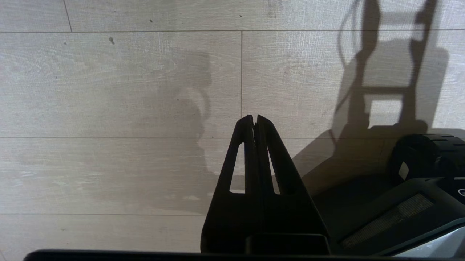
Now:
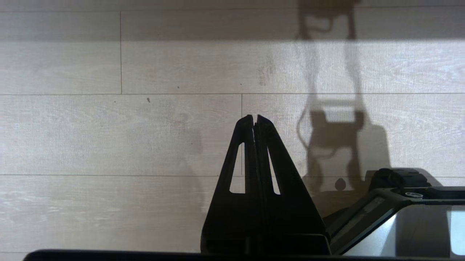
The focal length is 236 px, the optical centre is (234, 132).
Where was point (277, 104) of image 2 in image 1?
[291, 46]
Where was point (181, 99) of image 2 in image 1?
[157, 38]
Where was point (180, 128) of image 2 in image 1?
[160, 80]
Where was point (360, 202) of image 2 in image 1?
[392, 196]
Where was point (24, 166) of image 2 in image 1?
out of view
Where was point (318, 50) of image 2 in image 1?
out of view
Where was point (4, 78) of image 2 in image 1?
out of view
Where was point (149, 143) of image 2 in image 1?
[123, 99]
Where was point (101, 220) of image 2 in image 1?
[83, 184]
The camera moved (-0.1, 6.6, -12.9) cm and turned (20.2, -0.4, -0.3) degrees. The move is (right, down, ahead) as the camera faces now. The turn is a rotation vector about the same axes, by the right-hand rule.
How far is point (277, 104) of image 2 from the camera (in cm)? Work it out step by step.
Match in image 1: (291, 46)
Lens distortion: small
Without the rotation = (291, 46) rotated by (-20.2, 0.4, 0.3) degrees = (289, 133)
Disparity in y = 133 - 104 = 29 px
Pixels from centre = 133 - 132 = 1 px
Depth = (focal length * move down - pixels from centre * move ahead) / disparity = (236 * 6.6 - 1 * (-12.9)) / 29 = (1557.6 - (-12.9)) / 29 = 1570.5 / 29 = 54.2 cm
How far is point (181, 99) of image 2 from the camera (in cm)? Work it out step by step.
Match in image 1: (157, 38)
Lens distortion: small
Without the rotation = (157, 38) rotated by (-20.2, 0.4, 0.3) degrees = (164, 125)
Disparity in y = 125 - 99 = 26 px
Pixels from centre = 125 - 132 = -7 px
Depth = (focal length * move down - pixels from centre * move ahead) / disparity = (236 * 6.6 - (-7) * (-12.9)) / 26 = (1557.6 - 90.3) / 26 = 1467.3 / 26 = 56.4 cm
